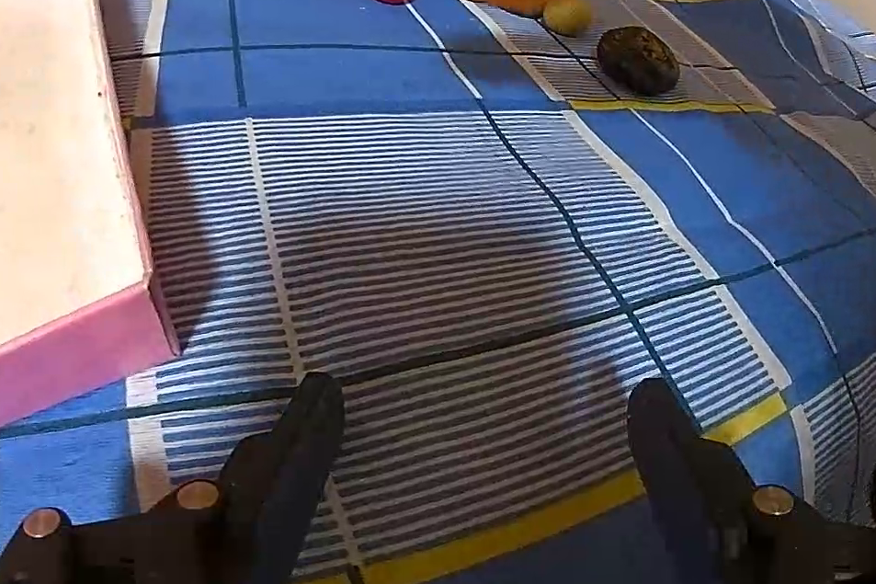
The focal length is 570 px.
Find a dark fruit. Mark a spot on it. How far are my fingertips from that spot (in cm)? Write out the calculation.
Where the fingertips would meet: at (483, 383), depth ≈ 13.1 cm
Dark fruit: at (633, 57), depth ≈ 27.2 cm
Ahead = object depth - fingertip depth = 27.2 - 13.1 = 14.1 cm
Right of the fingertips ≈ 7.6 cm
Down from the fingertips ≈ -12.6 cm
Distance = √(ahead² + right² + down²) = √(14.1² + 7.6² + (-12.6)²) = 20.4 cm
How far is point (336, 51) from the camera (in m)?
0.231
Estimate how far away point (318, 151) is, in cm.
18.2
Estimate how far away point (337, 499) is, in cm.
10.6
